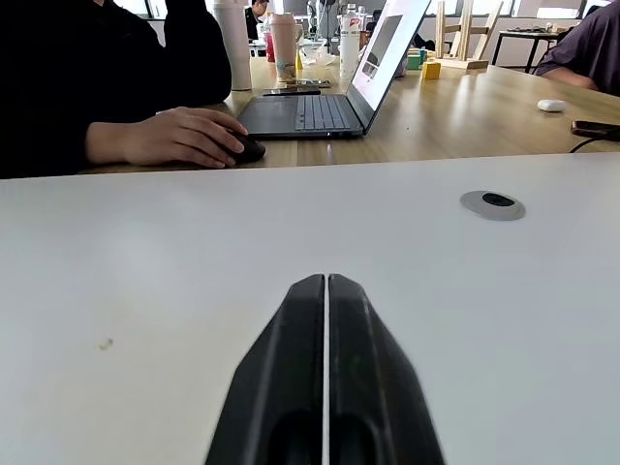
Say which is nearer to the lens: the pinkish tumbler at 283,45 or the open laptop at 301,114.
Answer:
The open laptop.
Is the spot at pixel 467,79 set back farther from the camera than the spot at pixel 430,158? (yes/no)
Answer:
Yes.
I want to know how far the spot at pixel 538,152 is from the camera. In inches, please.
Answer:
15 inches.
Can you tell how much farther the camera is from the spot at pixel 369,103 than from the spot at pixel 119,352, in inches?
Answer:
12 inches.
